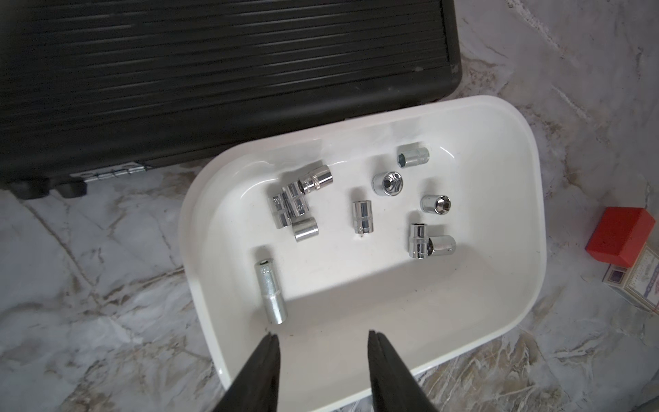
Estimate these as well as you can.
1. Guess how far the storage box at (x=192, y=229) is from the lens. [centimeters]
approx. 12.3 cm
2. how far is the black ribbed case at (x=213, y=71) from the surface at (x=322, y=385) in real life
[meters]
approx. 0.193 m
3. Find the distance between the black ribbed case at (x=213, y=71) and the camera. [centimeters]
approx. 12.2 cm
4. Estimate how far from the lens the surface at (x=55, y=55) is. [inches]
approx. 4.2 in
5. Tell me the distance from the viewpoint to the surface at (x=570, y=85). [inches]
approx. 10.1 in
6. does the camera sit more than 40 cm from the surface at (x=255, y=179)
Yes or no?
no
